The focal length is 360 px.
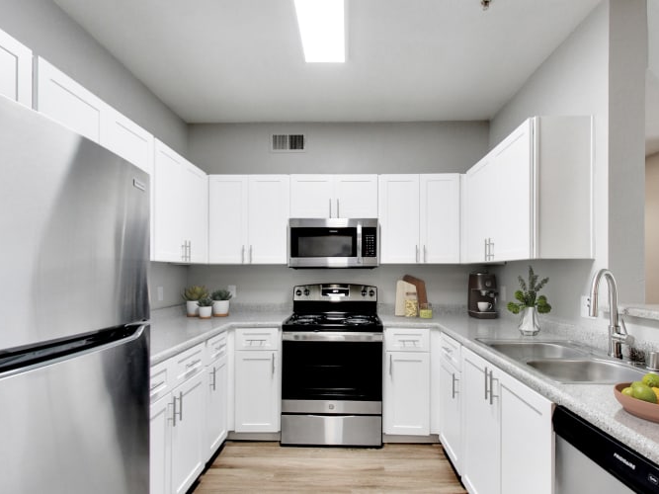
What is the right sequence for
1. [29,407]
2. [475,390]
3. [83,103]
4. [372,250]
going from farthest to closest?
[372,250], [475,390], [83,103], [29,407]

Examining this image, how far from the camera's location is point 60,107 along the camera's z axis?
1.39 m

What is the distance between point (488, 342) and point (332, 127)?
2.45 metres

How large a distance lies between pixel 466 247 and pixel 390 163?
3.67ft

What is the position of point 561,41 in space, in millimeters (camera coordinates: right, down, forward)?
(1464, -1290, 2258)

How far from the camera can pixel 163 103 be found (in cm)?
320

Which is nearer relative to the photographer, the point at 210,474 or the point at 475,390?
the point at 475,390

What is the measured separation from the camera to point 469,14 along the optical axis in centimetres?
203

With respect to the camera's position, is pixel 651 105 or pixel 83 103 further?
pixel 651 105

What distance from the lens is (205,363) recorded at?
7.86 feet

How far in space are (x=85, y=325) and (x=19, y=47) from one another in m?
0.84

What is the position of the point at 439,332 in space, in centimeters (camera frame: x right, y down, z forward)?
(85, 66, 279)

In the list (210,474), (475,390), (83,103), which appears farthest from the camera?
(210,474)

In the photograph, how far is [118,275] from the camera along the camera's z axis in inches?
37.6

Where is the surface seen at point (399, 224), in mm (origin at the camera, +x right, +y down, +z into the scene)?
(629, -198, 3227)

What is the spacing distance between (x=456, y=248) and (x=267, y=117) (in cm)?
215

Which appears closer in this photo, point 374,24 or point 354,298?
point 374,24

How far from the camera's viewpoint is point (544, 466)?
1.30 m

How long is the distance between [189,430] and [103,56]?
2.41 metres

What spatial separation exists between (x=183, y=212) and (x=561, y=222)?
2514 mm

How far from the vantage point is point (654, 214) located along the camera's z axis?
10.7 feet

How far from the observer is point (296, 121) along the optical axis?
3568mm

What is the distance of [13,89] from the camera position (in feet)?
3.44
